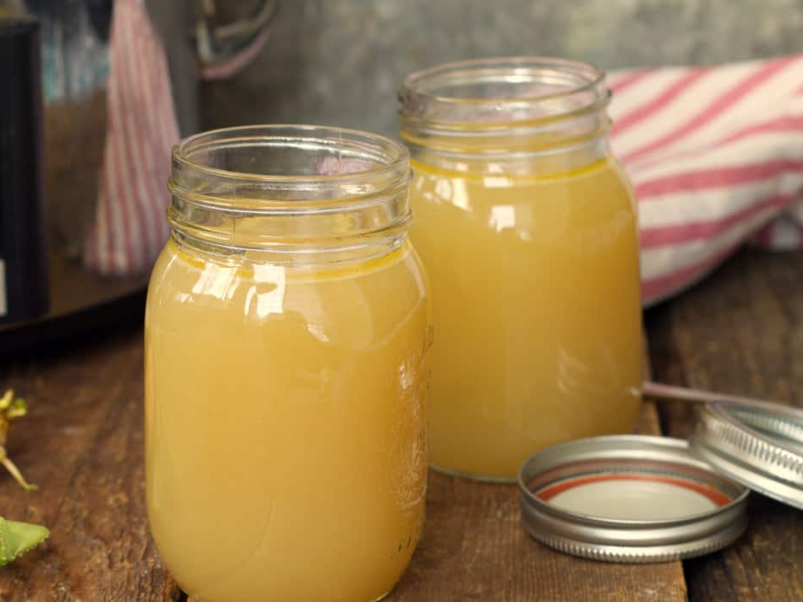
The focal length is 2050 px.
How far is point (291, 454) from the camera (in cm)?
58.2
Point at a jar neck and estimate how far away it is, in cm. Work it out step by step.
Position in the image: (289, 194)
Opposite edges: (170, 191), (406, 194)
Size in pixels = √((406 - 170)² + (194 - 191)²) = 236 px
Actual size ≈ 6.7 cm
Distance from the camera = focal length · actual size / size in pixels = 2050 · 6.7 / 236 = 58.2 cm
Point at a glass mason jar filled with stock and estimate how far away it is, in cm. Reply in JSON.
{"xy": [289, 373], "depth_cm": 57.4}
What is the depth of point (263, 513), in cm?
58.8
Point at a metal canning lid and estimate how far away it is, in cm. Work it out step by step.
Position in the image: (628, 501)
Opposite edges: (522, 491), (743, 509)
Size in pixels = √((743 - 522)² + (509 - 491)²) = 222 px
Actual size ≈ 7.2 cm
Distance from the camera = focal length · actual size / size in pixels = 2050 · 7.2 / 222 = 66.5 cm
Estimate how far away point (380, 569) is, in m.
0.606
